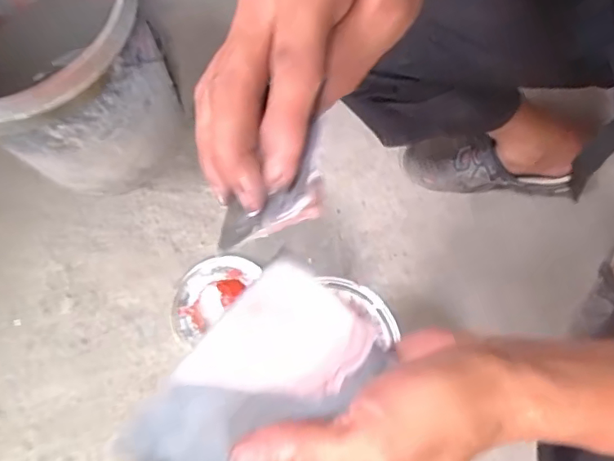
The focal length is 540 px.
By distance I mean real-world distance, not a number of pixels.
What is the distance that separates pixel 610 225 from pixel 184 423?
69.7 centimetres

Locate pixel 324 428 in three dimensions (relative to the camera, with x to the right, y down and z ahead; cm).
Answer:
(0.8, 8.4, 23.2)

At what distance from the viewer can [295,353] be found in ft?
0.88

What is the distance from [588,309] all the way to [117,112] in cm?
67.5

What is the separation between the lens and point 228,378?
26.3 cm

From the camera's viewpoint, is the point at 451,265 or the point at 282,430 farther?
the point at 451,265

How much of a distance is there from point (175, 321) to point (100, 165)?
25.1cm

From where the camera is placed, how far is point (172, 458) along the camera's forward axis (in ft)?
0.82

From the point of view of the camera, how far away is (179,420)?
255 mm

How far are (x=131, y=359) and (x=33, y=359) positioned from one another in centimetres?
13.9

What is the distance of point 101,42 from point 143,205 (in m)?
0.32

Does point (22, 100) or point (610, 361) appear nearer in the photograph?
point (610, 361)

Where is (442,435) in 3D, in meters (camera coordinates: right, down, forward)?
(0.055, 0.084, 0.223)

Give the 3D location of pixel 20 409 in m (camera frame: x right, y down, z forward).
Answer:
(-0.401, 0.250, 0.772)

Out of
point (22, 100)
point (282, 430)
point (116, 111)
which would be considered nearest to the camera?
point (282, 430)

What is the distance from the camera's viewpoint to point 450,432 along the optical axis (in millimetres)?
224

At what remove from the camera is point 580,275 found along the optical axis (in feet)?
2.44

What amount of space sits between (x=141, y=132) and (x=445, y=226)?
0.47 meters

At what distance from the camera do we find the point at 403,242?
826 mm

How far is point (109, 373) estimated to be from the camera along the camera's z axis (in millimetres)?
789

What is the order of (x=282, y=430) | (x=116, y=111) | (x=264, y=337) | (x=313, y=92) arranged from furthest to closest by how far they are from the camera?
(x=116, y=111), (x=264, y=337), (x=282, y=430), (x=313, y=92)

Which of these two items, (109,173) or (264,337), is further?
(109,173)

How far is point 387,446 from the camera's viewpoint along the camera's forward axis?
0.22 meters
